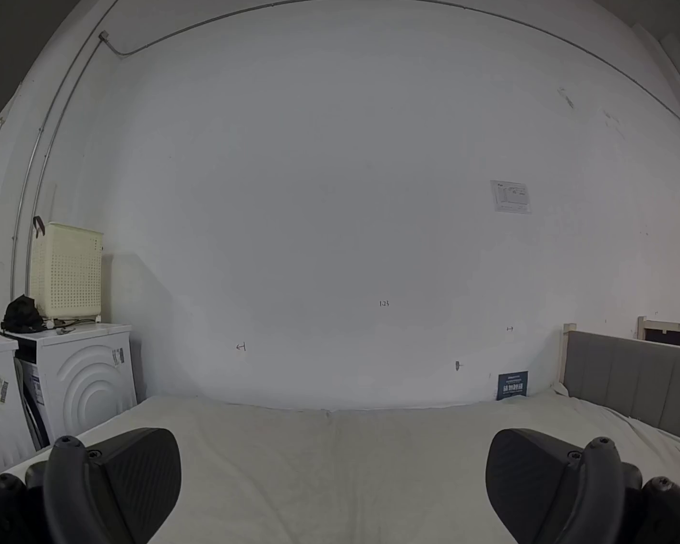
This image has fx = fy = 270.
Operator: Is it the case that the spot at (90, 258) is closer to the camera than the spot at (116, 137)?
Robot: Yes.
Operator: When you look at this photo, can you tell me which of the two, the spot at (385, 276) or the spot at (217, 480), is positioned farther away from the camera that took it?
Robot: The spot at (385, 276).
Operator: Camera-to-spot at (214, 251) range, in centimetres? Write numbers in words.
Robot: One hundred twenty-two centimetres.
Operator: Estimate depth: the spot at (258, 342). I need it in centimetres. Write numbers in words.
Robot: One hundred seventeen centimetres.
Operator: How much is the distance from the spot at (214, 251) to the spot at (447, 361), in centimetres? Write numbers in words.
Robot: One hundred nineteen centimetres.
